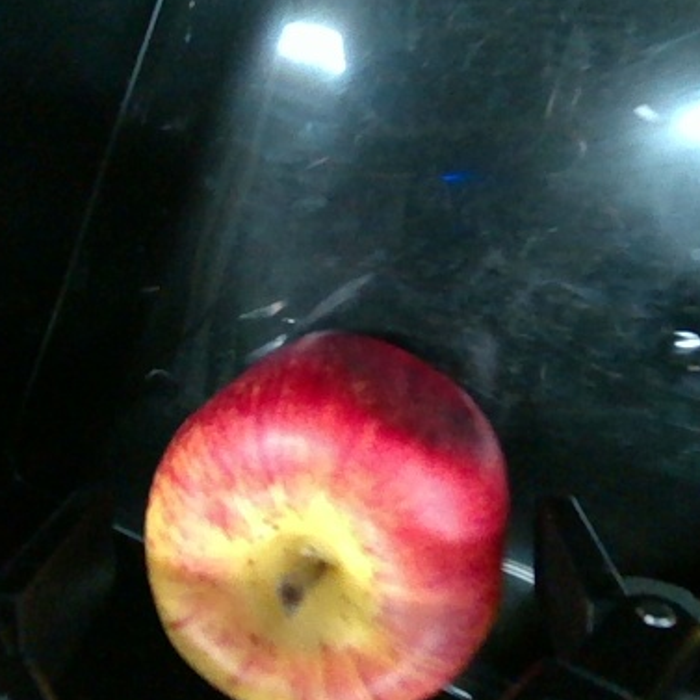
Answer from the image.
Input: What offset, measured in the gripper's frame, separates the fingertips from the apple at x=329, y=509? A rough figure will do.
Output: Right by 0.00 meters, then up by 0.03 meters, then back by 0.04 meters
